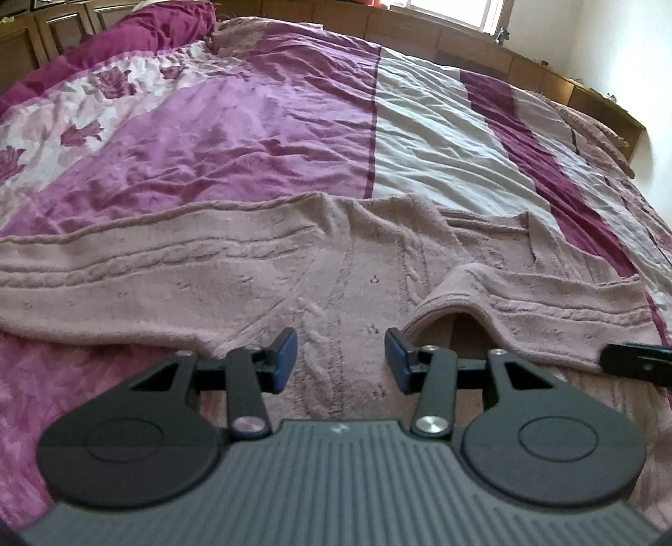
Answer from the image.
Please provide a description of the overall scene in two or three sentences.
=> A pale pink knitted sweater lies on a bed covered with a purple, white and floral bedspread. A black and grey gripper occupies the lower part of the view, with its two fingers near the garment. A wooden headboard or ledge, a pale wall and part of a window are visible in the background.
Estimate how far from the lens the sweater near (261, 273) is. Use m. Tell me briefly.
=> 0.236 meters.
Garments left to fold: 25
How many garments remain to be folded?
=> There are 25 garments left to fold.
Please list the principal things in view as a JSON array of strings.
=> ["sweater", "bedspread", "gripper", "wooden panelling", "window", "wall"]
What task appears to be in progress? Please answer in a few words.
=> Folding a sweater on a bed.
I want to know how far point (336, 71) is from the camera. Use m. Tell me briefly.
=> Approximately 0.709 meters.
